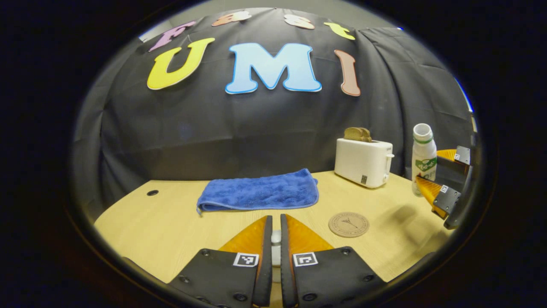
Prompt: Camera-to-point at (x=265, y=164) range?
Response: 0.558 metres

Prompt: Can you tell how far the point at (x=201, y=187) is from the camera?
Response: 0.476 metres

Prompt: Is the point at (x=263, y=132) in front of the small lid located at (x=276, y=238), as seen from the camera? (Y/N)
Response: N

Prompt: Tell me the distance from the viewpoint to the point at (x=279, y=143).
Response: 0.540 metres

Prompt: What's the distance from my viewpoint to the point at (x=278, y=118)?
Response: 0.514 metres

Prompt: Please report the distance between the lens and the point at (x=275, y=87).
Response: 0.482 metres

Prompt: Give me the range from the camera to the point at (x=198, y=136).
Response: 0.483 metres

